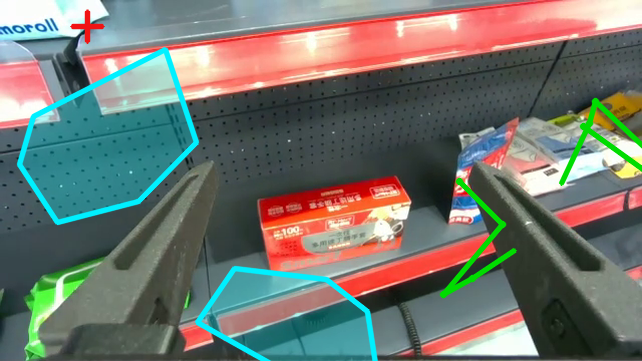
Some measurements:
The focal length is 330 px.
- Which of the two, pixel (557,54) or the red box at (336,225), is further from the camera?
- Pixel (557,54).
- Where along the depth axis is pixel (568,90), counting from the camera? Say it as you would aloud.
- Eighty-seven centimetres.
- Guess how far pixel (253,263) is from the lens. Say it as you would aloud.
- Fifty-nine centimetres.
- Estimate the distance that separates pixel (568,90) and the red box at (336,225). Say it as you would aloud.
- Seventy-nine centimetres.
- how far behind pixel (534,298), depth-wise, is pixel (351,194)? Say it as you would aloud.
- Forty-five centimetres.
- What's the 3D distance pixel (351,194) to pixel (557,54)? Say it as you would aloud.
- Sixty-six centimetres.
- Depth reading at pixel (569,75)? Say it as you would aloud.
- Eighty-four centimetres.
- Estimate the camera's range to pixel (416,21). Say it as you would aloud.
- Twenty-eight centimetres.
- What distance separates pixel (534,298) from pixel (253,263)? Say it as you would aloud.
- Fifty-four centimetres.
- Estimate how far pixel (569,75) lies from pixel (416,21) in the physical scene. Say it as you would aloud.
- Eighty centimetres.
